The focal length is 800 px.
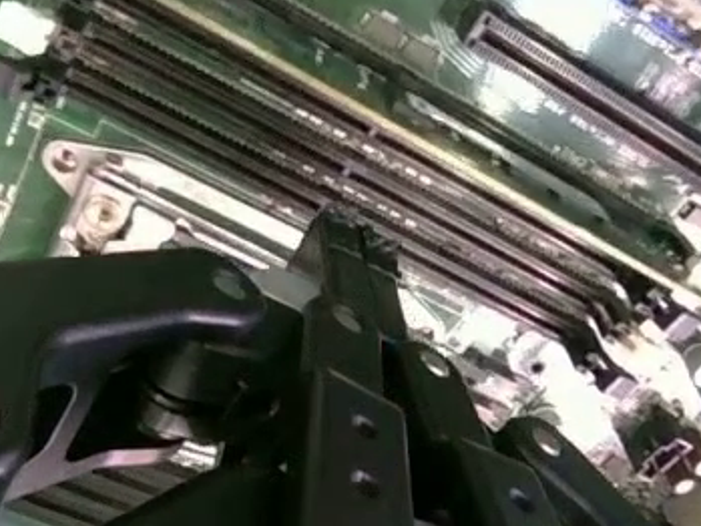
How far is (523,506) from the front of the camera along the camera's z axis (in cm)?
9.1

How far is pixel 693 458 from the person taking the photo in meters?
0.215

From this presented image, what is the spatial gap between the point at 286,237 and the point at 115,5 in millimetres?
61

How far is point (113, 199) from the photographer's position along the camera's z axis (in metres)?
0.169

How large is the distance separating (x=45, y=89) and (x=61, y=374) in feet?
0.260

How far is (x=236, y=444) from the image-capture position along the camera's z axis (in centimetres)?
10.6

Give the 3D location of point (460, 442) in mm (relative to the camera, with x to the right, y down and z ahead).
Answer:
(13, 22, 98)

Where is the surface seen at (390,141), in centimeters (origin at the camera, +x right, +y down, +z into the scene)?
(0.8, -2.5, 16.9)

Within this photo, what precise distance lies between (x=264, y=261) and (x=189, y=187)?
0.024 meters

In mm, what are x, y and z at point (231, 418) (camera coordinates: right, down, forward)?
(-16, 22, 108)

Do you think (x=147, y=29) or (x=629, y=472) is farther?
(x=629, y=472)

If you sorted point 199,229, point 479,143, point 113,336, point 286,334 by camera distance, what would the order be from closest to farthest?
1. point 113,336
2. point 286,334
3. point 479,143
4. point 199,229

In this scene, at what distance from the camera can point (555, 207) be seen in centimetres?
15.1

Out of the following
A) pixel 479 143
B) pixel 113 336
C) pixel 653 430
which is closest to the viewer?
pixel 113 336

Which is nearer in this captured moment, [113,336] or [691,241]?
[113,336]

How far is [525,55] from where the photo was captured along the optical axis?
0.155m

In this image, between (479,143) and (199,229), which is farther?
(199,229)

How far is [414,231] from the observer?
18.5 cm

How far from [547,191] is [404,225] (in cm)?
3.8

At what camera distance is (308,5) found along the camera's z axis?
0.157 metres

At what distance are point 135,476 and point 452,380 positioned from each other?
0.128m

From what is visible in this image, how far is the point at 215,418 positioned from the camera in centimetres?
10.8

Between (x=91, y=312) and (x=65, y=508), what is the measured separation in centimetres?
15.4
